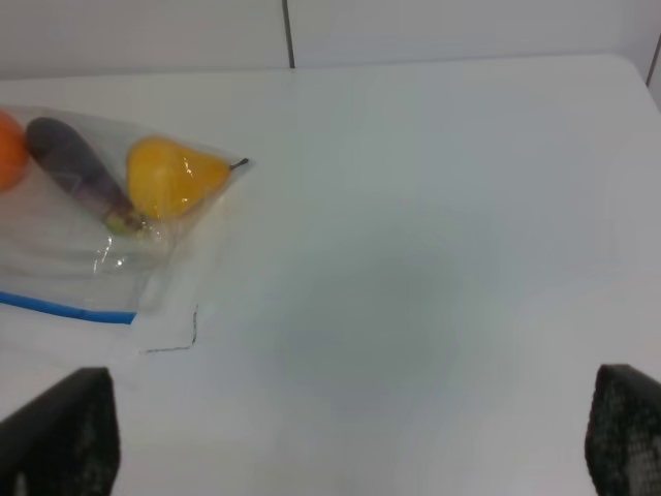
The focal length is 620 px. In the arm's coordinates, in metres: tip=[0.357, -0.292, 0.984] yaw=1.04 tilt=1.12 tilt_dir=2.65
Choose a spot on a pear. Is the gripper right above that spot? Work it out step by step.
Pear: at (170, 176)
Going straight down, the gripper lands: below the picture
Gap right in the picture ≈ -0.156 m
Gap up in the picture ≈ 0.345 m
Picture right, in the arm's axes = (cos(yaw), sin(yaw)) = (cos(1.04), sin(1.04)) = (0.506, 0.862)
Picture up, in the arm's axes = (-sin(yaw), cos(yaw)) = (-0.862, 0.506)
Move = gap right × picture right + gap up × picture up = -0.156 × (0.506, 0.862) + 0.345 × (-0.862, 0.506) = (-0.376, 0.040) m
New position = tip + move = (0.357, -0.292) + (-0.376, 0.040) = (-0.019, -0.252) m
Length of the move = √((-0.376)² + 0.040²) = 0.378 m
Lined up (within 0.02 m)? 0.378 ≥ 0.02, so no
